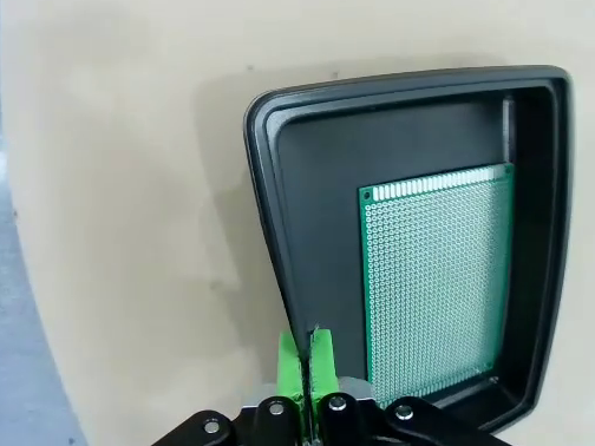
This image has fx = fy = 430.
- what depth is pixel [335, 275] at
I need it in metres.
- The depth is 0.16 metres.
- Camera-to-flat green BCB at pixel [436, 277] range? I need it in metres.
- Roughly 0.17 metres.
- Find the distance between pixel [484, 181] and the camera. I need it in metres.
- Pixel [484, 181] sits about 0.16 metres away.
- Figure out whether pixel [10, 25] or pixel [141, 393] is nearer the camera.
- The nearer one is pixel [10, 25].
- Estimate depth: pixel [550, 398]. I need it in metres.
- Depth: 0.25 metres.
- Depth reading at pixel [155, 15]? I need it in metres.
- I'd estimate 0.13 metres.
